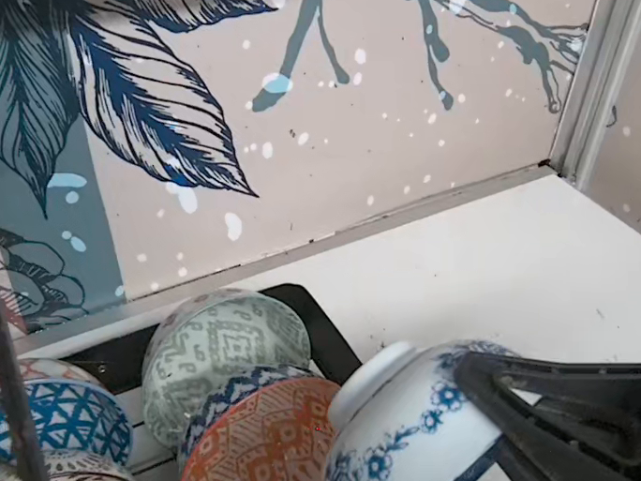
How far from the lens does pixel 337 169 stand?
65.6cm

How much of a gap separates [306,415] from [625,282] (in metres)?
0.41

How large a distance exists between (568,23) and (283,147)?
1.176 ft

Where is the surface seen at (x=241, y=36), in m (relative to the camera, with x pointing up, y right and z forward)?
(0.156, -0.065, 0.534)

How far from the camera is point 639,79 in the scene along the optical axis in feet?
2.38

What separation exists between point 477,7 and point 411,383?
1.668ft

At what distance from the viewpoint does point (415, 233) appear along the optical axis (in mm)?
664

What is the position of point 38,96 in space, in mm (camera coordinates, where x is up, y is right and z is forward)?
(98, -207, 474)

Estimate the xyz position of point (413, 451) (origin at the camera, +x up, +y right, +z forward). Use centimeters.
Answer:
(-6.8, 3.2, 21.2)

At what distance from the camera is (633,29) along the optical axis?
0.71 metres

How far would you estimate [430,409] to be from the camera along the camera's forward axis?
21.5 cm

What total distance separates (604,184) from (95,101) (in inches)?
24.25

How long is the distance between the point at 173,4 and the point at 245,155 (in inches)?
5.61

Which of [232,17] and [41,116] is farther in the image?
[232,17]

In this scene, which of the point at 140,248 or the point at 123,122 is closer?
the point at 123,122

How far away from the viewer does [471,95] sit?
0.70 meters

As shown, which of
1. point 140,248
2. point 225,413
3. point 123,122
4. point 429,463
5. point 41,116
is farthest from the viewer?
point 140,248

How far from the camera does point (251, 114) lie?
1.884 feet

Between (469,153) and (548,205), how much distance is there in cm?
10.6

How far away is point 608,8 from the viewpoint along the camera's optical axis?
0.71m

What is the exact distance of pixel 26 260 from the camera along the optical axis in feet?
1.73

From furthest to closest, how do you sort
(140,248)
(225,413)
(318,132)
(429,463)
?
(318,132) > (140,248) > (225,413) > (429,463)

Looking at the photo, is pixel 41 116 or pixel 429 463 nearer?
pixel 429 463
